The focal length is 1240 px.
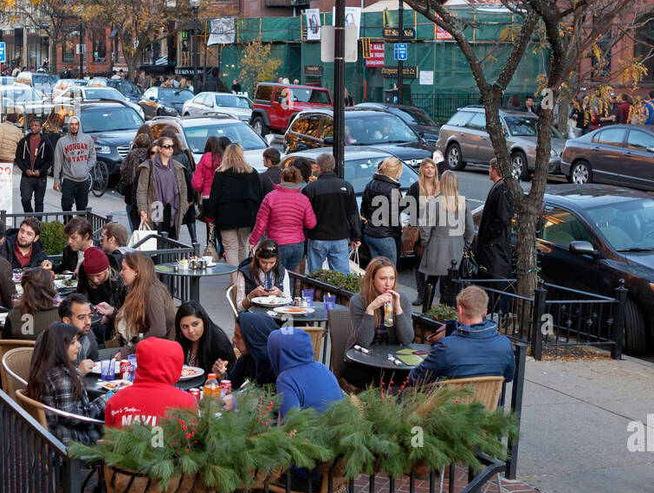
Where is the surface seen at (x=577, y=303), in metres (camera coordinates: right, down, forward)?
(2.49, 0.57, 12.19)

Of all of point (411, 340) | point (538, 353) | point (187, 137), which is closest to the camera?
point (411, 340)

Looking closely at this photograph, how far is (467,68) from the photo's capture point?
46428 mm

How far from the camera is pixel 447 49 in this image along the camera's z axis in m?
47.4

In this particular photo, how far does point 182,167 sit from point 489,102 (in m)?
4.62

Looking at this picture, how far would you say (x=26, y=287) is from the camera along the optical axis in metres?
9.07

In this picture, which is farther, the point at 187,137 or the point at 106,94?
the point at 106,94

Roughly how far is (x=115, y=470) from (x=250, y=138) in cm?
1894

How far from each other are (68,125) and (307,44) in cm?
4122

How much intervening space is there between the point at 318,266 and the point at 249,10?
2172 inches

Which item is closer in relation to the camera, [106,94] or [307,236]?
[307,236]

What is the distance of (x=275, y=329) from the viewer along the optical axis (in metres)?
7.96

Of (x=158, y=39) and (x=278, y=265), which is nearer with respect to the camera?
(x=278, y=265)

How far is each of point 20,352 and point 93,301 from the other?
240 cm

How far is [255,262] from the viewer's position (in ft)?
34.5

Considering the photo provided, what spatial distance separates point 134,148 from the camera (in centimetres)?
1657

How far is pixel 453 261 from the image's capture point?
508 inches

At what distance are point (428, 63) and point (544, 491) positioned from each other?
41801 millimetres

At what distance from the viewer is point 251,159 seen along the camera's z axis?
2376 centimetres

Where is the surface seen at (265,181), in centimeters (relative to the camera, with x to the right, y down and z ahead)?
(-75, -79, 1522)

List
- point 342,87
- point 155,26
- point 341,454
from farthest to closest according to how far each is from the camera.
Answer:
1. point 155,26
2. point 342,87
3. point 341,454

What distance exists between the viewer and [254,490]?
22.0 feet

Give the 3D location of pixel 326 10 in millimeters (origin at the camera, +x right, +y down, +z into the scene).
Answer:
(-30, -11395, 60008)
